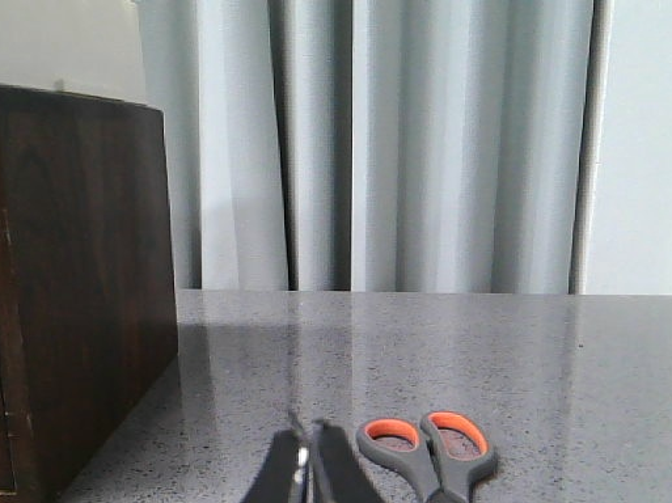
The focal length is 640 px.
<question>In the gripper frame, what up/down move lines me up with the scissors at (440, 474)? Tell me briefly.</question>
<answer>Go 13.6 cm down.</answer>
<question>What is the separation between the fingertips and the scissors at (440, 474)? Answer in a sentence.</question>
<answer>The separation between the fingertips and the scissors at (440, 474) measures 24.3 cm.</answer>
